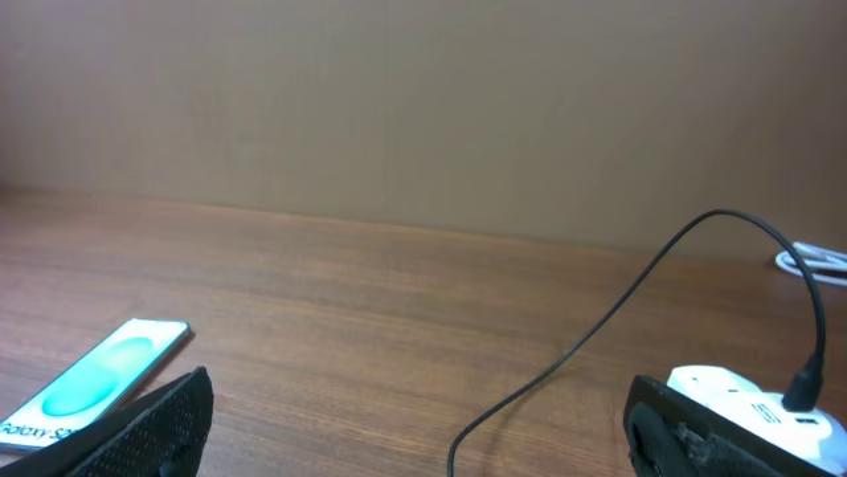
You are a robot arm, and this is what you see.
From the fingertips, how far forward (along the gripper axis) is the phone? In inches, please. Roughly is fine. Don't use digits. seven inches
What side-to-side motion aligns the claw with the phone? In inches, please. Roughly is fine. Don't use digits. left by ten inches
